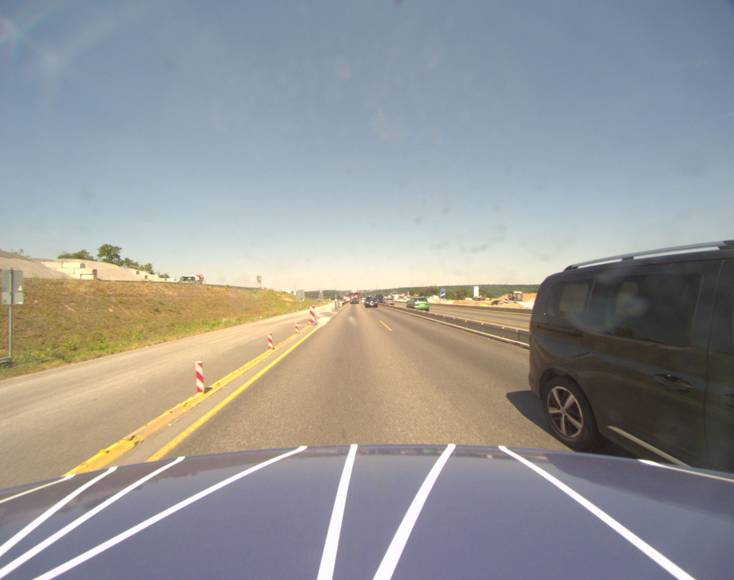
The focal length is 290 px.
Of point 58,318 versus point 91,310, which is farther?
point 91,310

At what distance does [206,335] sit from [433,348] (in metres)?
12.3

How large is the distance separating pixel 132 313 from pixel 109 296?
1935mm

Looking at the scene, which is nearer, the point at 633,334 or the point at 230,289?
the point at 633,334

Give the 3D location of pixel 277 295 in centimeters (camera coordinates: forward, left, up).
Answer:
(5487, 1756, -108)

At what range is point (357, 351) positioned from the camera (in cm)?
887

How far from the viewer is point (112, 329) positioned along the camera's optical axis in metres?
13.3

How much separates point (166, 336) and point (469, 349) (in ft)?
50.5

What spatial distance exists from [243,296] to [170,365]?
3124 centimetres

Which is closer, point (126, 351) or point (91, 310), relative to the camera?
point (126, 351)

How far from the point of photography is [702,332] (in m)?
3.11

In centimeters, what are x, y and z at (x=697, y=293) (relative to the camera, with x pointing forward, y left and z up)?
(269, -290, -4)

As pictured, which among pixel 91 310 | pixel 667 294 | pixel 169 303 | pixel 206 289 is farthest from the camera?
pixel 206 289

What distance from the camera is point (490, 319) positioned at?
62.3 feet

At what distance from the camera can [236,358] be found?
827 cm

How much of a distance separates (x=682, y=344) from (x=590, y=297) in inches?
44.7

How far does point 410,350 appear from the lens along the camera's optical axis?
29.1ft

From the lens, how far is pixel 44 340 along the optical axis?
10.1 metres

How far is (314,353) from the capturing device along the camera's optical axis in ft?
29.2

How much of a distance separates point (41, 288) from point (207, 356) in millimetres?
11980

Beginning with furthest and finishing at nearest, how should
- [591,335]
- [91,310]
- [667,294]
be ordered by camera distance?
[91,310]
[591,335]
[667,294]

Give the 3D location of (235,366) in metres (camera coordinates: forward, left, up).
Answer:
(7.25, 3.43, -1.98)

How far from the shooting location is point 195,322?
1965 cm
